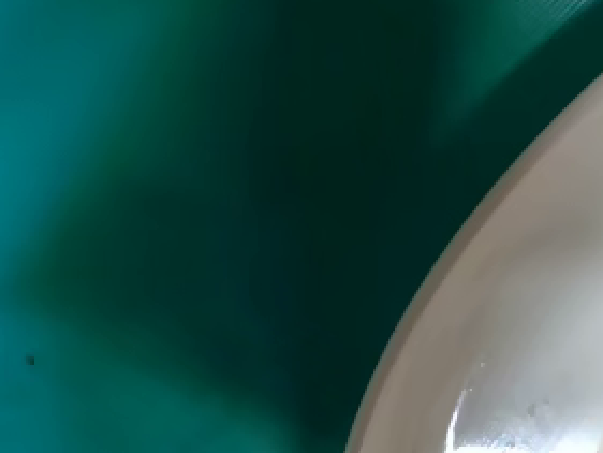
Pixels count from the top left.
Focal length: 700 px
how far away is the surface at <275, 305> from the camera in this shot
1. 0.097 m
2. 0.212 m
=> 1
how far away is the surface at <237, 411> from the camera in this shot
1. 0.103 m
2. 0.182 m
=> 1
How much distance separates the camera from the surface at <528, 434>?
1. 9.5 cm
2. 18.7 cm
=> 1
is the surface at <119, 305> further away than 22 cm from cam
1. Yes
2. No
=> 2
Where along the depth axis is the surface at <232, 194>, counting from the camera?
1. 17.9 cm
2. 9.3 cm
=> 2
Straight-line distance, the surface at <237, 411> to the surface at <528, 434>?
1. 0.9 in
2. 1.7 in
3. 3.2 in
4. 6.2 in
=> 2
